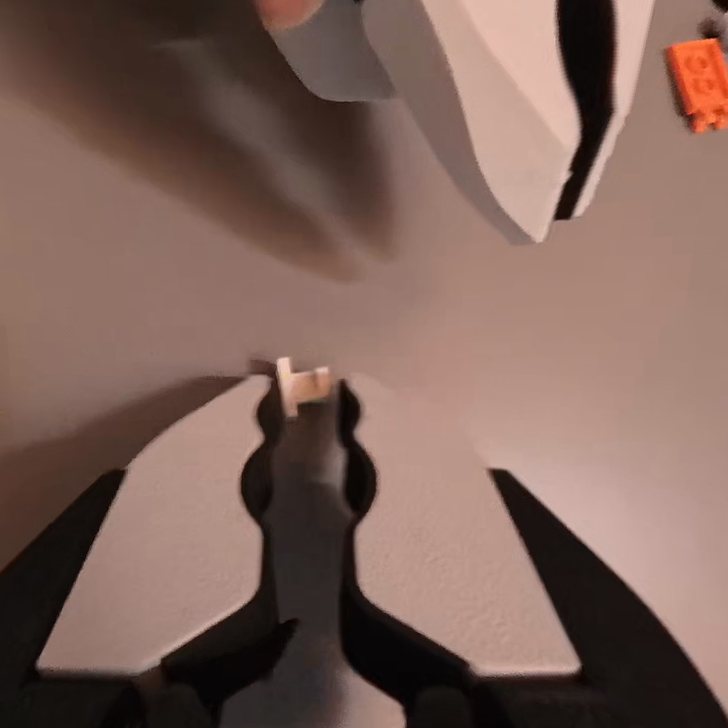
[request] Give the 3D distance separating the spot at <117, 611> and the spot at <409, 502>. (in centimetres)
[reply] 4.7 cm
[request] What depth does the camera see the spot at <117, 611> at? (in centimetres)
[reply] 6.3 cm
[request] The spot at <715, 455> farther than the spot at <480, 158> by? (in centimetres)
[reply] 7.9 cm
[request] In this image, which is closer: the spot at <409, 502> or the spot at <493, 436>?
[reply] the spot at <409, 502>
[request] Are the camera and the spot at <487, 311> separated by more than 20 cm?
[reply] nope
